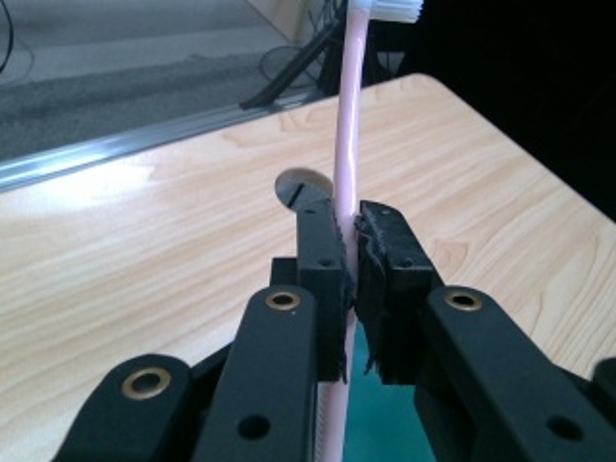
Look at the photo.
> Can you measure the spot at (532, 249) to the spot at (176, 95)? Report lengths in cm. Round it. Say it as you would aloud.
one hundred twenty-seven centimetres
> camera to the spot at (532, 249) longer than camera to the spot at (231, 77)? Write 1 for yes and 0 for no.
0
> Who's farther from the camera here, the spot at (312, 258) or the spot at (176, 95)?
the spot at (176, 95)
